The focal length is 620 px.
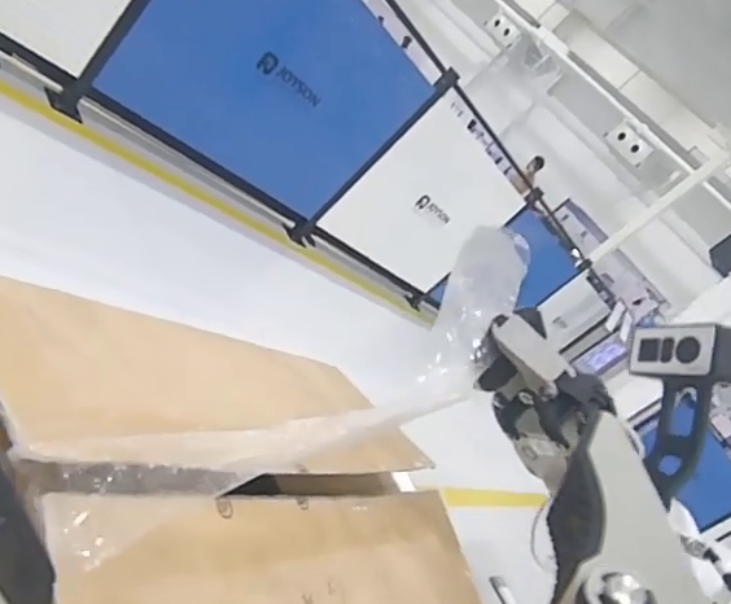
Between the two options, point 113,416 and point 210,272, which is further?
point 210,272

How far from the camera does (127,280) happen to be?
6.253 feet

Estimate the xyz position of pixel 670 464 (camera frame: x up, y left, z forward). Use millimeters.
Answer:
(-109, -202, 426)

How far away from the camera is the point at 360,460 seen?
376 mm

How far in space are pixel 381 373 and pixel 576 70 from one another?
4.864m

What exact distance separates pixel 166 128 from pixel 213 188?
1.339 ft

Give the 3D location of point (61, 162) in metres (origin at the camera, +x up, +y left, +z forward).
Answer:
(0.486, 1.038, 2.076)

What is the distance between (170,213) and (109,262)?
624 mm

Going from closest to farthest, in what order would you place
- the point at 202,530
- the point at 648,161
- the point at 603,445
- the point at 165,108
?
1. the point at 603,445
2. the point at 202,530
3. the point at 165,108
4. the point at 648,161

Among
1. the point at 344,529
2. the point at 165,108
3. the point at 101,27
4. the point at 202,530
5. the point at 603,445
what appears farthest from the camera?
the point at 165,108

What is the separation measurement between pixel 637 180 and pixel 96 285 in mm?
5913

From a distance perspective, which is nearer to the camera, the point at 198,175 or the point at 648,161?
the point at 198,175

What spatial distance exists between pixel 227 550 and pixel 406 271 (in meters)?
4.002

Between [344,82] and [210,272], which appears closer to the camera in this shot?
[210,272]

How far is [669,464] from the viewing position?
0.427 meters

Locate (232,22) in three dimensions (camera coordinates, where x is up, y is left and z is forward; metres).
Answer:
(1.086, 0.522, 2.510)

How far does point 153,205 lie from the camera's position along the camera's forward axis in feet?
7.869

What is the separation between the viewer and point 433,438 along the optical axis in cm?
305.1

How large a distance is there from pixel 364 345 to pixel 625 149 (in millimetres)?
4501

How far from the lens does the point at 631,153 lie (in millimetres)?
6531

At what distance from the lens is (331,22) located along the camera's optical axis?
8.901ft

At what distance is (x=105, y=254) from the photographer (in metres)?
1.916

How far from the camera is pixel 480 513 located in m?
2.889
